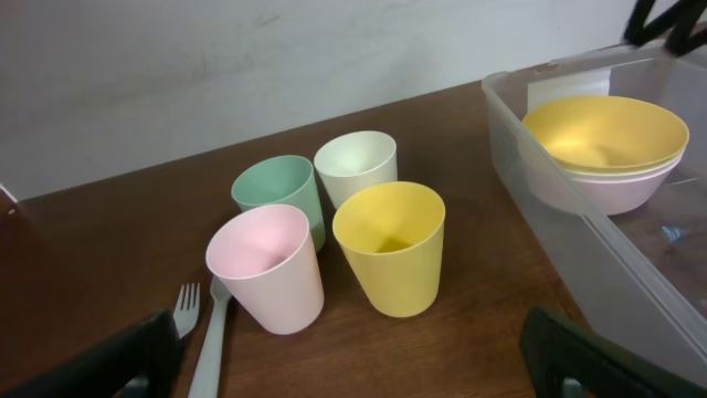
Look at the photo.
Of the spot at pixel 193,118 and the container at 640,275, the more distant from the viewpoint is the spot at pixel 193,118.
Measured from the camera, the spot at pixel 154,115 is 59.0 cm away.
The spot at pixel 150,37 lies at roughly 53.0 cm from the camera.
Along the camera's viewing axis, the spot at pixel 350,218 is 27.5 cm out.
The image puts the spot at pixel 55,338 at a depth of 34.7 cm.
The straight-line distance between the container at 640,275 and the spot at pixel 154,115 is 65.5 cm.
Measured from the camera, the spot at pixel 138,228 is 47.6 cm away.
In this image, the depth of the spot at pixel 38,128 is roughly 58.4 cm.
